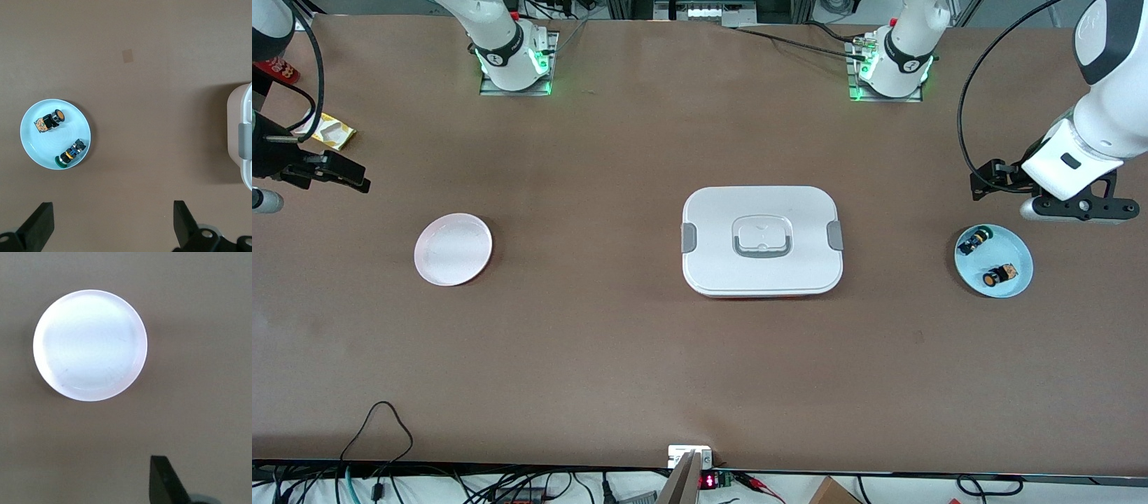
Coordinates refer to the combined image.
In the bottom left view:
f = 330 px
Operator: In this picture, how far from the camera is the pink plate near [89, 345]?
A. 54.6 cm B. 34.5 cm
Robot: A
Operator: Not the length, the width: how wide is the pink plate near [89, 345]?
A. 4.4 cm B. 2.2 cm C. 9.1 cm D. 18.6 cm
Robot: D
